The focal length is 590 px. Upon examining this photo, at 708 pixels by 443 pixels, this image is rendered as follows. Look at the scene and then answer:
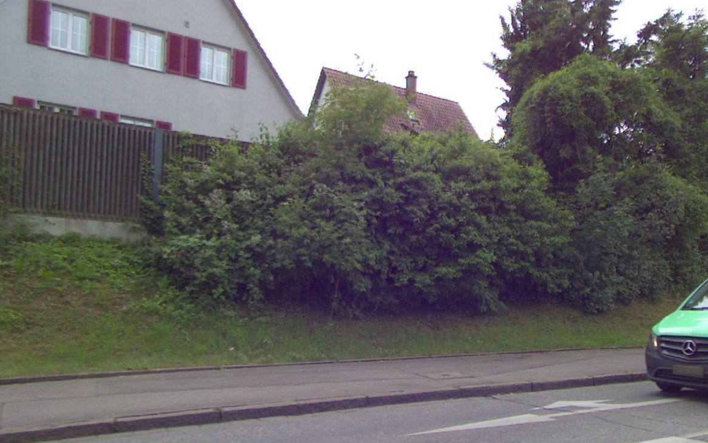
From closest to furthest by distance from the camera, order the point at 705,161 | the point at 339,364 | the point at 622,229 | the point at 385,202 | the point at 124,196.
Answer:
the point at 339,364, the point at 385,202, the point at 124,196, the point at 622,229, the point at 705,161

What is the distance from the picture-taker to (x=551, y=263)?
1474 cm

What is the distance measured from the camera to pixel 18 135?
12076 millimetres

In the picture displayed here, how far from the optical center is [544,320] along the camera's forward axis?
13.9 meters

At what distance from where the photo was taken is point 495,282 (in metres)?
14.0

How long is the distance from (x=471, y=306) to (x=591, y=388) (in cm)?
531

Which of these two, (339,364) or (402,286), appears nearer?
(339,364)

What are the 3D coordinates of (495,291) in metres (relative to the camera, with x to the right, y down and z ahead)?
(3.58, 1.68, 14.74)

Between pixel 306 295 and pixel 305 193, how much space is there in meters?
2.01

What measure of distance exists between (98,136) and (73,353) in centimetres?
530

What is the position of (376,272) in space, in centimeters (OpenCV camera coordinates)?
(47, 102, 1245)

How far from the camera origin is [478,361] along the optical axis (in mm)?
9919

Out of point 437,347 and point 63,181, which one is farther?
point 63,181

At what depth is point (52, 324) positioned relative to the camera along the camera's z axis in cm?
961

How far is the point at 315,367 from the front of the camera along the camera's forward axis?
29.9ft

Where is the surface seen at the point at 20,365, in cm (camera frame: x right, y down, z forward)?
(-445, 187, 821)

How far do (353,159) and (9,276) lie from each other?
6326 millimetres

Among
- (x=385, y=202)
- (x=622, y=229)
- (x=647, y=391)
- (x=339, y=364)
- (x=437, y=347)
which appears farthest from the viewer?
(x=622, y=229)

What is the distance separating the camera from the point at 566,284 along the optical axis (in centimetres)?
1576

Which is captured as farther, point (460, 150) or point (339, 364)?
point (460, 150)

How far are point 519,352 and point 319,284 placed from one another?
14.3 ft

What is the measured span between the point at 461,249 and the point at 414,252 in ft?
3.22

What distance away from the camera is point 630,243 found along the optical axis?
17.1 metres
